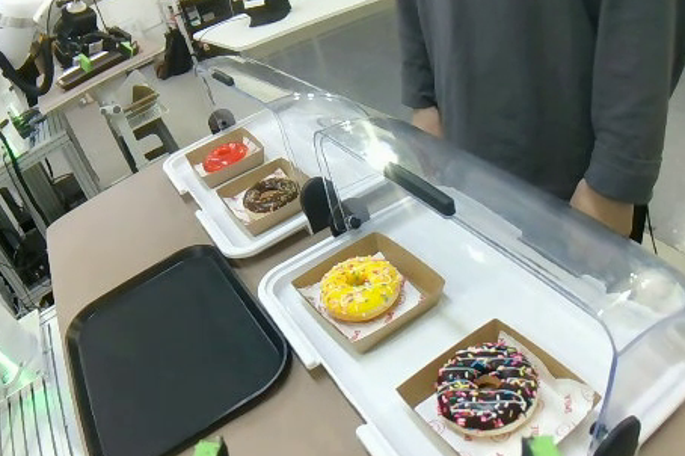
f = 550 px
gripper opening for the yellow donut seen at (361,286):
8.9 centimeters
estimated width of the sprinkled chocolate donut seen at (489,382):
8.8 centimeters
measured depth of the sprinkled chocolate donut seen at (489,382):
45.9 centimeters
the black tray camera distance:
65.4 centimeters
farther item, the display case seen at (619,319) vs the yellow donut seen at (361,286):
The yellow donut
